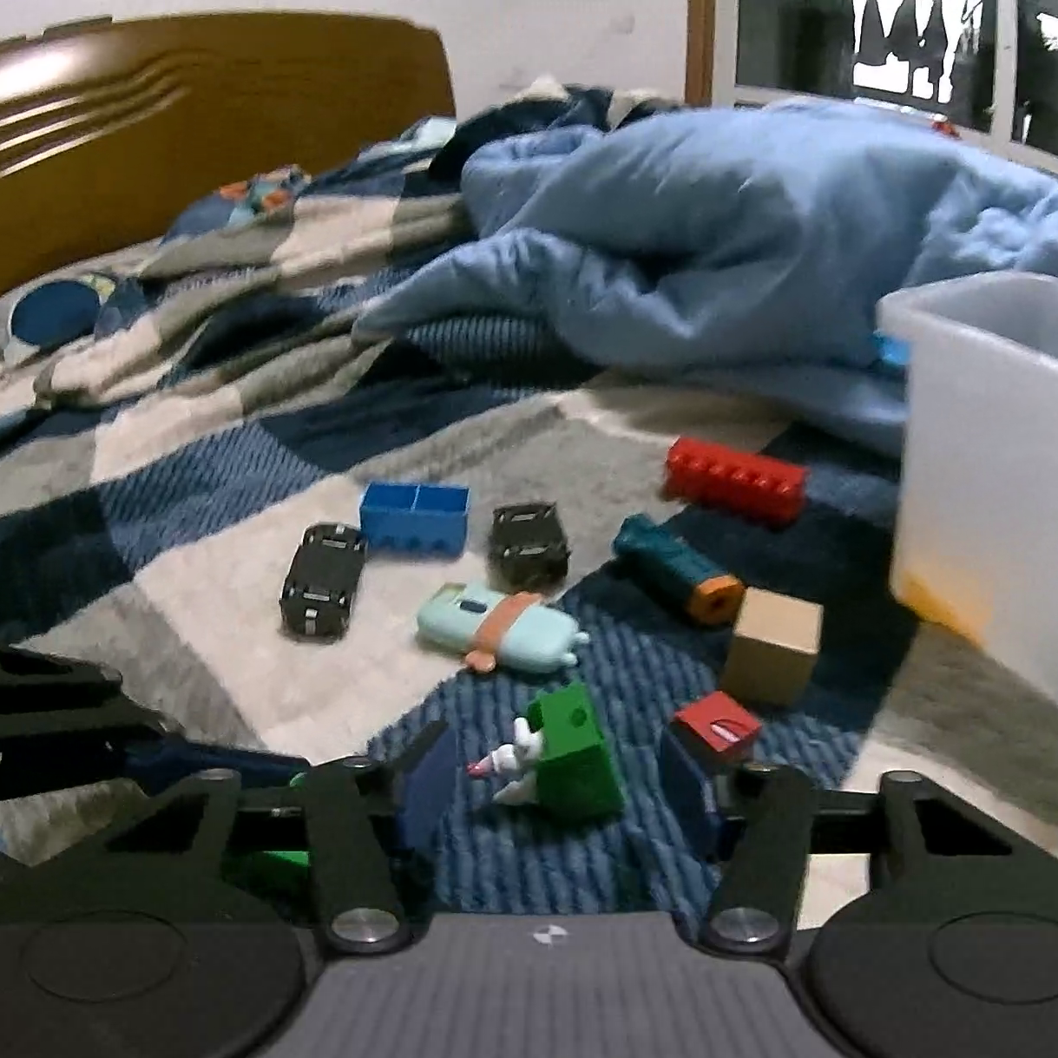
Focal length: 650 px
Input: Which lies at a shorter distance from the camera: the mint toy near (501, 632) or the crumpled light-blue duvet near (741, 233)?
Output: the mint toy
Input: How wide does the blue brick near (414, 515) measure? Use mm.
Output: ~34 millimeters
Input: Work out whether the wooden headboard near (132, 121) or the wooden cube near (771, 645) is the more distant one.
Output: the wooden headboard
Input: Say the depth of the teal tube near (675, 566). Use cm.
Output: ~25 centimeters
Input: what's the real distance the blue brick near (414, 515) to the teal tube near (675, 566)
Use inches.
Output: ~4 inches
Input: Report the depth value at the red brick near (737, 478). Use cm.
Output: ~31 centimeters
